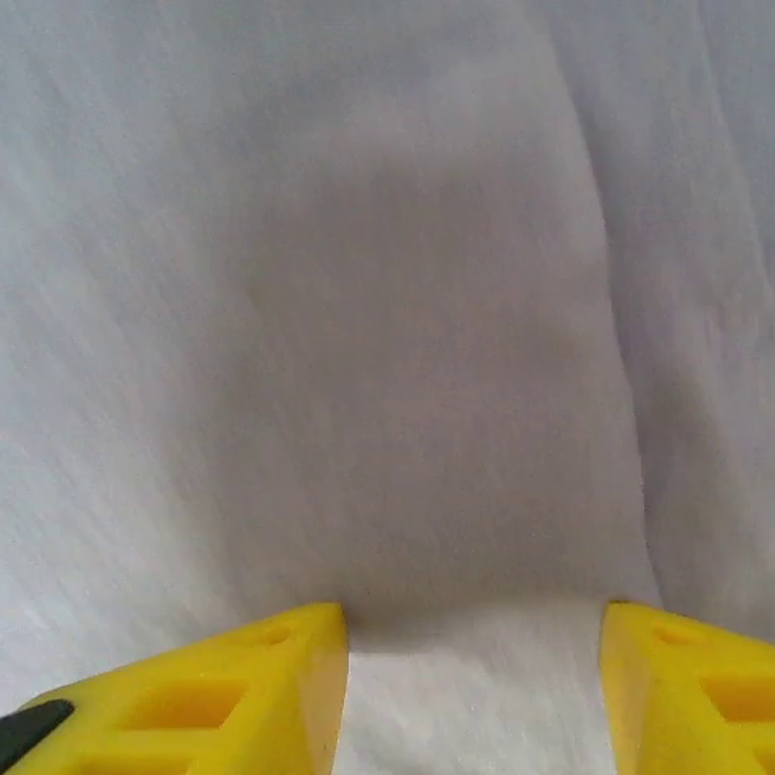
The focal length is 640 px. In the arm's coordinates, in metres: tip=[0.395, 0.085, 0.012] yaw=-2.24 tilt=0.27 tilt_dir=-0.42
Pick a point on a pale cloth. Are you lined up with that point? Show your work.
Pale cloth: at (357, 323)
Spot straight below the gripper: (476, 616)
Error right in the picture ≈ -0.017 m
Error up in the picture ≈ 0.045 m
Picture right, in the arm's axes = (cos(yaw), sin(yaw)) = (cos(-2.24), sin(-2.24)) = (-0.620, -0.784)
Picture up, in the arm's axes = (-sin(yaw), cos(yaw)) = (0.784, -0.620)
Move = error right × picture right + error up × picture up = -0.017 × (-0.620, -0.784) + 0.045 × (0.784, -0.620) = (0.046, -0.015) m
New position = tip + move = (0.395, 0.085) + (0.046, -0.015) = (0.441, 0.070) m
Length of the move = √(0.046² + (-0.015)²) = 0.048 m
Lined up (within 0.02 m)? 0.048 ≥ 0.02, so no
